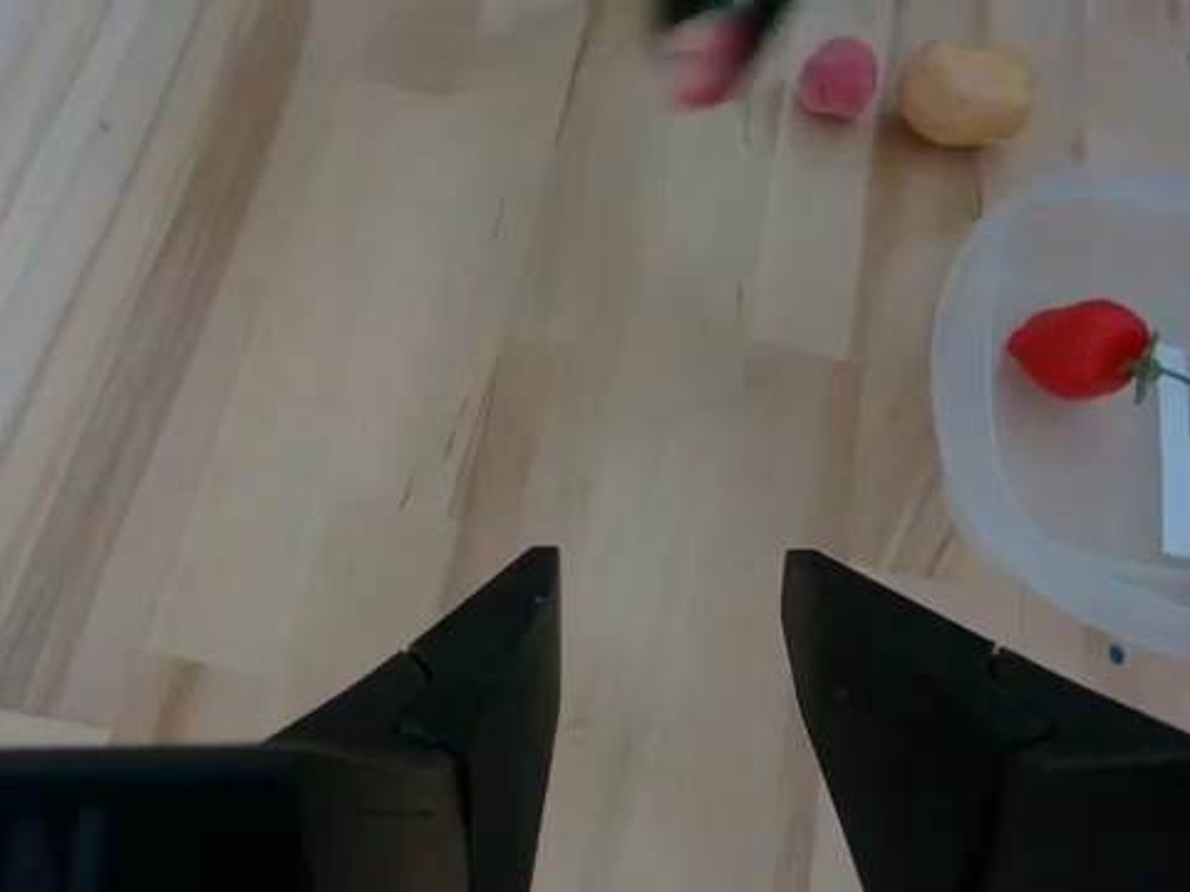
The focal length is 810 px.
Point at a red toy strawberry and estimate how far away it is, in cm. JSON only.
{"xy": [1082, 345], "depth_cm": 28.9}
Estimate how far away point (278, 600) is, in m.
0.276
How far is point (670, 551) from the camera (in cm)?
29.2
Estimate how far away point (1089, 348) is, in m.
0.288
